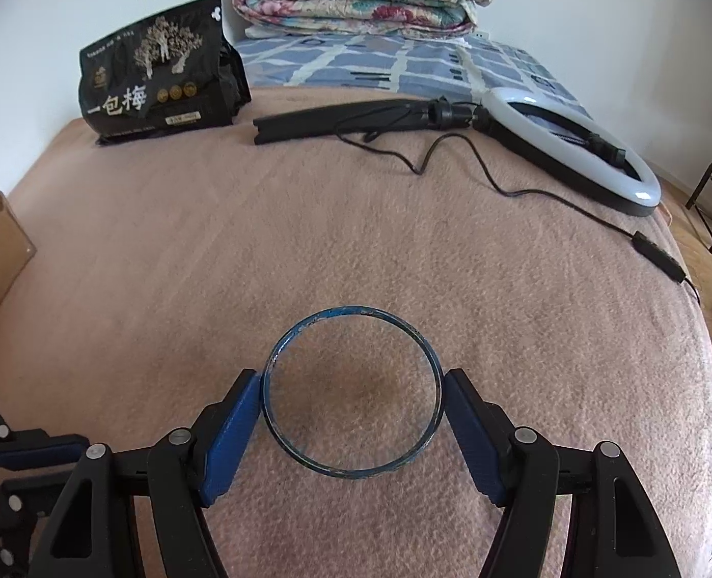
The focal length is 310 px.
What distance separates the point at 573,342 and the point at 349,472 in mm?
133

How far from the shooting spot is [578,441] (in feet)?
0.357

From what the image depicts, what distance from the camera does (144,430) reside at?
0.367 feet

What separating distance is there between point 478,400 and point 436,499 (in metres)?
0.050

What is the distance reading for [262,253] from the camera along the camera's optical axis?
17.4 cm

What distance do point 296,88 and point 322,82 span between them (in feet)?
0.293

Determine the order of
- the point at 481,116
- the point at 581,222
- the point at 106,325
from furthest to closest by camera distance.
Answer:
1. the point at 481,116
2. the point at 581,222
3. the point at 106,325

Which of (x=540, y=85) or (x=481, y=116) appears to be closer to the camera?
(x=481, y=116)

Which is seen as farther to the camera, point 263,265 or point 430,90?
point 430,90

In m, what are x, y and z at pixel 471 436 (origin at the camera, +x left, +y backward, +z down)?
(-0.035, -0.083, 0.045)

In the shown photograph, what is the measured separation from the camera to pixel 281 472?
0.353 feet

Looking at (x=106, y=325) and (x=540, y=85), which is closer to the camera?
(x=106, y=325)

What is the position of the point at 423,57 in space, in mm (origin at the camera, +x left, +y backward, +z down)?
(-145, -519, -489)

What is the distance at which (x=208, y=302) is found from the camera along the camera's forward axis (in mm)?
154

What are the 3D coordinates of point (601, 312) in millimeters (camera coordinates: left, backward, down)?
(-152, -151, 14)

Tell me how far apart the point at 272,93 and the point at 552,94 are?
1.866 feet

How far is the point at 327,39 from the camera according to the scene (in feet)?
2.002

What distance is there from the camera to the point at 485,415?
8.2 cm

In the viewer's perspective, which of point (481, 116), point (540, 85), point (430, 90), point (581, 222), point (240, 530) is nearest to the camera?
point (240, 530)

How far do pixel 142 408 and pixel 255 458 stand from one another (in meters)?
0.064

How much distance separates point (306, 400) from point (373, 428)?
0.100ft

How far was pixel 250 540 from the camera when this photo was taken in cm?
8.9

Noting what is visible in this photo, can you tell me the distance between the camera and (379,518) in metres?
0.097
